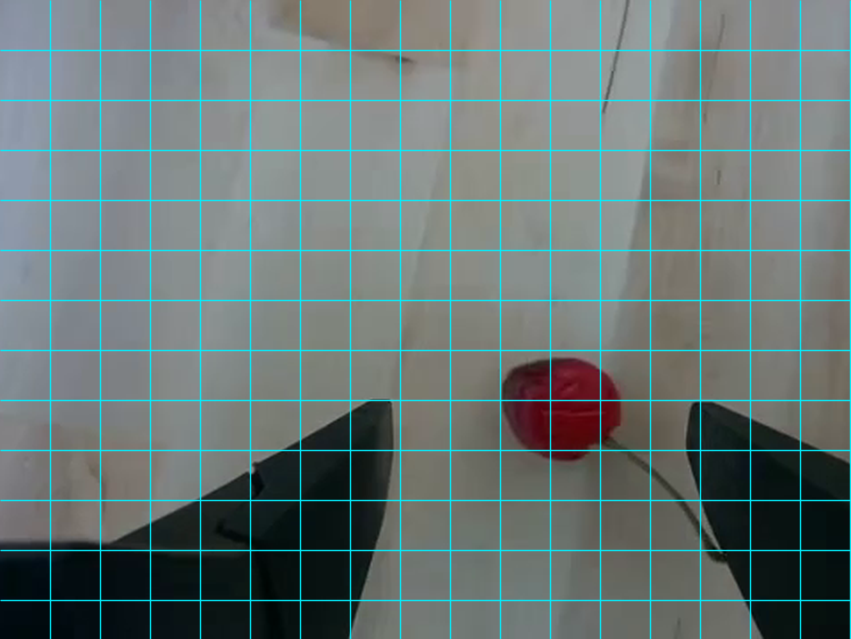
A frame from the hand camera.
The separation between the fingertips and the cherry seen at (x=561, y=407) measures 0.6 cm.
